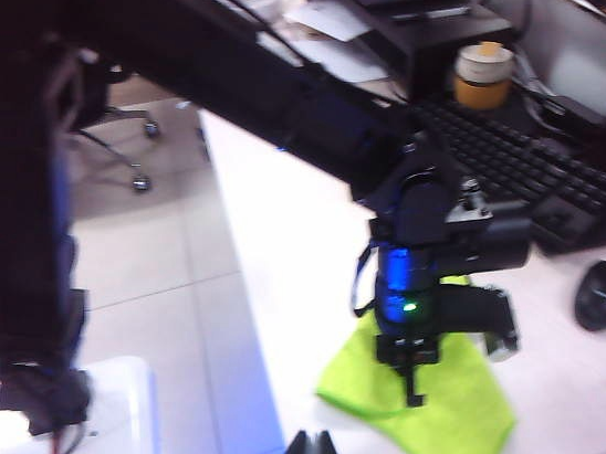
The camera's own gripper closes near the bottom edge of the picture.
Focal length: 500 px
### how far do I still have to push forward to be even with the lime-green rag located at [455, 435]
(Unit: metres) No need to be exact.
0.25 metres

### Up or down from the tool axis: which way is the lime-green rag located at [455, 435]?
down

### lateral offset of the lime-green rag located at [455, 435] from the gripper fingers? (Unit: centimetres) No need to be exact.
9 centimetres right

